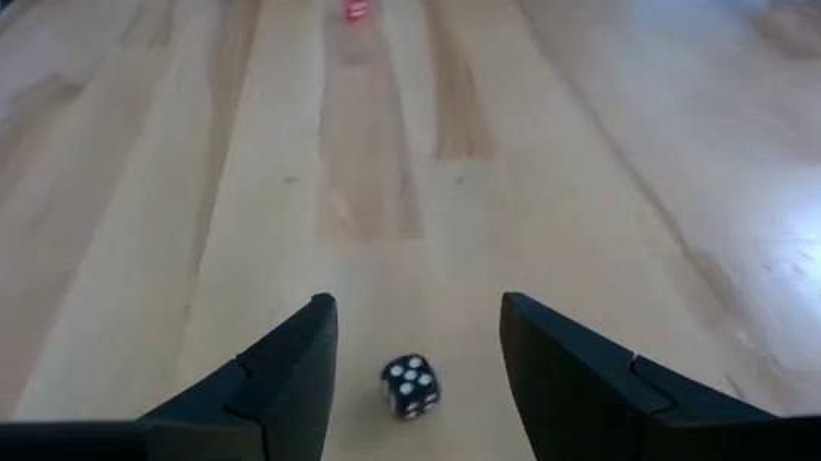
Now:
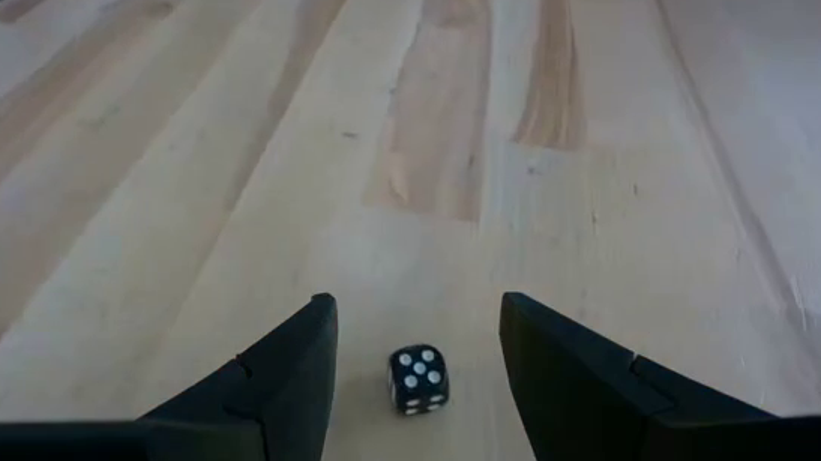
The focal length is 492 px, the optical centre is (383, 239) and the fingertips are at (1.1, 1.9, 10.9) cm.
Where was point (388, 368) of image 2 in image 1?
[382, 381]
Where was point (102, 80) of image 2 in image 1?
[29, 172]
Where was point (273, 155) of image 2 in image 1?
[224, 211]
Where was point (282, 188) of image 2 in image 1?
[241, 240]
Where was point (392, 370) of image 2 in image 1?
[387, 381]
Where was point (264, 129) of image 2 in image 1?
[209, 189]
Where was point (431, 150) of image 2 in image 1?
[367, 180]
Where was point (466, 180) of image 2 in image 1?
[403, 201]
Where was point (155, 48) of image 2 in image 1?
[76, 132]
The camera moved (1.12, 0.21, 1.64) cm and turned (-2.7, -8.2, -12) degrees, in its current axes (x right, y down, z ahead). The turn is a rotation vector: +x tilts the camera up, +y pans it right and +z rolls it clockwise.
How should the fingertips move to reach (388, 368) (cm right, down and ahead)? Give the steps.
Same point in image 1: (382, 381)
Lens distortion: small
Corrected for the turn = (382, 381) rotated by (2.7, 8.2, 12) degrees = (425, 361)
Parallax in x = 425 - 388 = 37 px
Pixels from centre = 425 - 383 = 42 px
Depth = (focal length × move right - pixels from centre × move ahead) / parallax = (492 × 1.12 - 42 × 1.64) / 37 = (551.04 - 68.88) / 37 = 482.16 / 37 = 13.0 cm
Right of the camera = (x - centre x) × depth / focal length = (388 - 383) × 13.0 / 492 = 0.1 cm
Down from the camera = (y - centre y) × depth / focal length = (368 - 239) × 13.0 / 492 = 3.4 cm
Offset = (right, down, depth) - fingertips = (0.1, 3.4, 13.0) - (1.1, 1.9, 10.9) = (-1.0, 1.5, 2.1) cm
Between the fingers? no
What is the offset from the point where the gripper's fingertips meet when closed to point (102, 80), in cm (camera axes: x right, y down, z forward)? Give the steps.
Same point in image 1: (29, 172)
Lens distortion: small
Corrected for the turn = (29, 172) rotated by (2.7, 8.2, 12) degrees = (145, 95)
Parallax in x = 145 - 102 = 43 px
Pixels from centre = 145 - 383 = -238 px
Depth = (focal length × move right - pixels from centre × move ahead) / parallax = (492 × 1.12 - (-238) × 1.64) / 43 = (551.04 - (-390.32)) / 43 = 941.36 / 43 = 21.9 cm
Right of the camera ≈ -12.6 cm
Down from the camera ≈ -7.2 cm
Offset = (right, down, depth) - fingertips = (-12.6, -7.2, 21.9) - (1.1, 1.9, 10.9) = (-13.7, -9.1, 11.0) cm
Between the fingers? no
